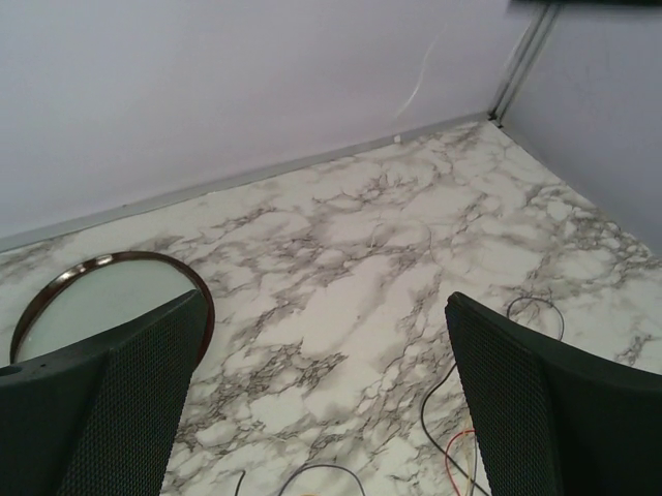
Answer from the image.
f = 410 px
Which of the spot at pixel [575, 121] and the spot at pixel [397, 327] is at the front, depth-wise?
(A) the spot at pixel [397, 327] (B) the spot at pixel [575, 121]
(A)
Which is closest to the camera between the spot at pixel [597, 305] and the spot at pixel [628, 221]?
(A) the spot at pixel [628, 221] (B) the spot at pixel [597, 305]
(B)
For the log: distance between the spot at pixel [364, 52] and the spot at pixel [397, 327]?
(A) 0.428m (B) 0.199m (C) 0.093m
(A)
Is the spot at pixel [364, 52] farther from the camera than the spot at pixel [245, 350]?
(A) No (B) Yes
(B)
